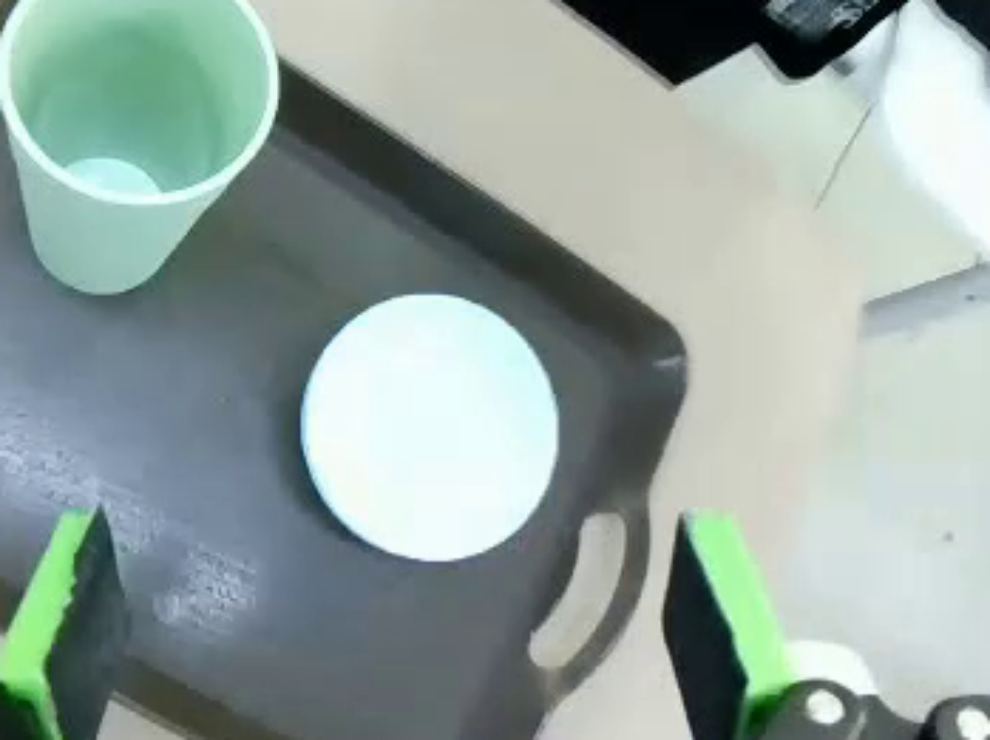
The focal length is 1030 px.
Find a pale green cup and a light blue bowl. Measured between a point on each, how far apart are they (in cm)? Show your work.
Pale green cup: at (137, 117), depth ≈ 41.8 cm
Light blue bowl: at (426, 426), depth ≈ 43.2 cm
Offset across the image ≈ 17.7 cm
Depth offset = 43.2 - 41.8 = 1.4 cm
Distance = √(offset across the image² + depth offset²) = √(17.7² + 1.4²) = 17.8 cm
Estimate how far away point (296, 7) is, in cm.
52.0
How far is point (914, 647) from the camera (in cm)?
162.1
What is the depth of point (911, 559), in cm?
166.5
